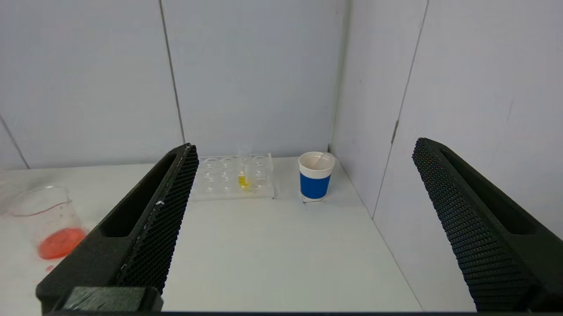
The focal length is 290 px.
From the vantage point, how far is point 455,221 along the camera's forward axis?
9.5 centimetres

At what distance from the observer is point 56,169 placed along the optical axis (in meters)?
0.728

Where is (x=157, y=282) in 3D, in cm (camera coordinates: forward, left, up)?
(8.6, 3.8, -3.7)

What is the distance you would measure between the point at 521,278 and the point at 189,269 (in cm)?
49.5

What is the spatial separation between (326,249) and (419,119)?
0.279 m

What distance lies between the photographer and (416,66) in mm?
415

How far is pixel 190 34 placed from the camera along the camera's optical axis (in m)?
0.621

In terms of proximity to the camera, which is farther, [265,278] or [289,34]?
[289,34]

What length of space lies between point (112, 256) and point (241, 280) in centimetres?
43.5

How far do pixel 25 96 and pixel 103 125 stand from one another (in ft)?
0.525

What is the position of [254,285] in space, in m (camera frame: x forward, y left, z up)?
(0.462, 0.048, -0.201)

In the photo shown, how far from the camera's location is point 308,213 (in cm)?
61.0

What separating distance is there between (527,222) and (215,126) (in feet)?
2.355

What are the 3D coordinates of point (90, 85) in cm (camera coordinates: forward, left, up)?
(64.8, 44.0, 17.5)

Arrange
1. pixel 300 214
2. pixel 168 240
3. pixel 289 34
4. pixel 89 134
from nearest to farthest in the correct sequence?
pixel 168 240
pixel 300 214
pixel 289 34
pixel 89 134

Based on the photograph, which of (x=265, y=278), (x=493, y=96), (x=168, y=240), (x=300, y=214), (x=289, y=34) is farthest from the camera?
(x=289, y=34)

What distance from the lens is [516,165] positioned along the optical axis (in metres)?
0.274

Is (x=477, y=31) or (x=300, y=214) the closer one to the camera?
(x=477, y=31)

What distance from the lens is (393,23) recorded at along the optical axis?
1.543 ft

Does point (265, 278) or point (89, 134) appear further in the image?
point (89, 134)

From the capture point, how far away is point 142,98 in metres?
0.680

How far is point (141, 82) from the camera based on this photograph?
2.165 ft

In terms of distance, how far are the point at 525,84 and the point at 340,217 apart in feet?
1.327
